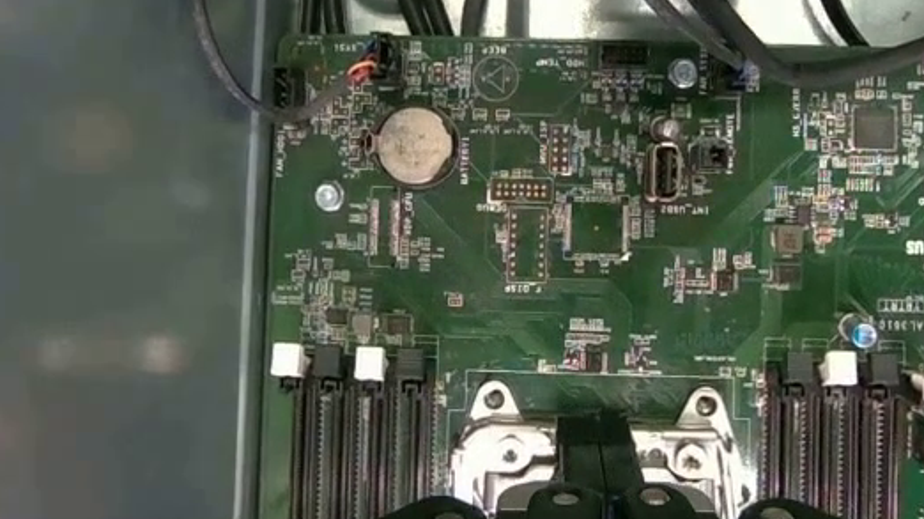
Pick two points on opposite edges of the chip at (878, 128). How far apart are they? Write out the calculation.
True size ≈ 1.2 cm
Edges: (852, 128), (896, 128)
Size in the image = 896 - 852 = 44 px
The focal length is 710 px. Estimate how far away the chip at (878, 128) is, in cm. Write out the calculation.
Depth = focal length × true size / size in the image = 710 × 1.2 / 44 = 19.4 cm
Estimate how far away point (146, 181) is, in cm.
13.9
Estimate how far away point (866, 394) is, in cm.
17.6
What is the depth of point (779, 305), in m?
0.19
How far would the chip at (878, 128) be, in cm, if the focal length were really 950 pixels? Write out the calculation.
Depth = focal length × true size / size in the image = 950 × 1.2 / 44 = 25.9 cm
